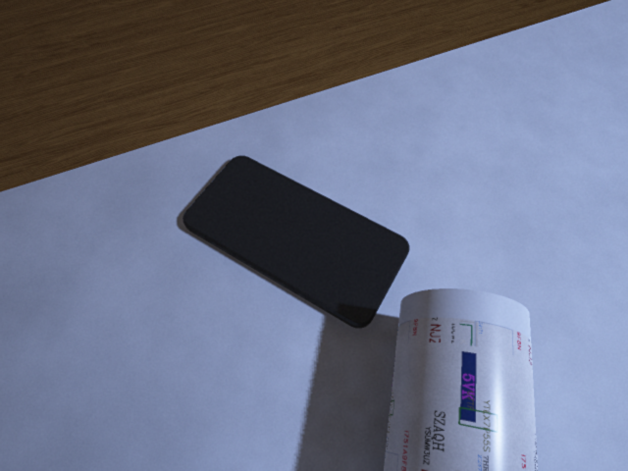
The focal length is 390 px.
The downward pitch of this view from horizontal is 63°.
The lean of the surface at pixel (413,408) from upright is 36°.
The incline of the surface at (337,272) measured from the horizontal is 0°.
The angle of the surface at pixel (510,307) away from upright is 66°.
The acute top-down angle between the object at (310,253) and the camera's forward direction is 60°.
